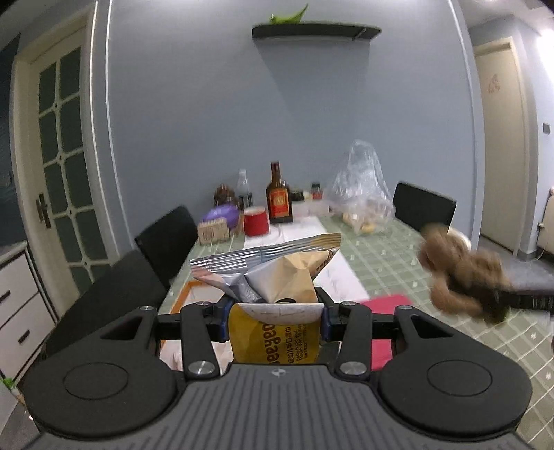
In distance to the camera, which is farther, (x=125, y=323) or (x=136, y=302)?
(x=136, y=302)

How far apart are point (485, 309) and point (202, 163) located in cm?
117.2

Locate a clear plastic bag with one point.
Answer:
(362, 194)

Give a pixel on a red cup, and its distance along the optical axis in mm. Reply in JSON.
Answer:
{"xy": [256, 222], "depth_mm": 926}

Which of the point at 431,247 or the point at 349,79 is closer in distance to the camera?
the point at 431,247

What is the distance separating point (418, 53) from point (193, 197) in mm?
1441

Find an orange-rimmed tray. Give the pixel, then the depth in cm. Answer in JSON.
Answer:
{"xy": [189, 289], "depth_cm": 42.5}

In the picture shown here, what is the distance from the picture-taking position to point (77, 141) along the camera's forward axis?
1130 mm

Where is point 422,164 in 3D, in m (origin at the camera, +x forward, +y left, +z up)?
(1.222, -0.782, 0.384)

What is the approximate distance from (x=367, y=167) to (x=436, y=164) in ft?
1.77

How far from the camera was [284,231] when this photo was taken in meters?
0.98

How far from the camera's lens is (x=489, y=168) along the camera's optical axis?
2199 mm

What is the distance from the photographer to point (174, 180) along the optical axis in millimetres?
1146

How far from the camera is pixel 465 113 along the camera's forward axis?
1145 millimetres

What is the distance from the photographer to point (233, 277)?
13.3 cm

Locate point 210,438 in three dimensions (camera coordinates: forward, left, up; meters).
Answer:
(0.042, 0.015, -0.043)

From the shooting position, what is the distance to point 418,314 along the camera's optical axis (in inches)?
3.24

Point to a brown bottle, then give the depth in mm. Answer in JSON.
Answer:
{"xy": [278, 197], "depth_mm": 1020}

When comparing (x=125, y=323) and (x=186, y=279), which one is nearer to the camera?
(x=125, y=323)

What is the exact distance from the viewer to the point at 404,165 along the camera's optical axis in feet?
3.99

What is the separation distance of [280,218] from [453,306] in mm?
885

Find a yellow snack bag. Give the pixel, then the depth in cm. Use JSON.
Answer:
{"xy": [277, 332], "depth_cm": 10.9}

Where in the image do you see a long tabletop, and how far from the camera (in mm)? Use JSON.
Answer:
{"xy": [388, 263], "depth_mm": 641}
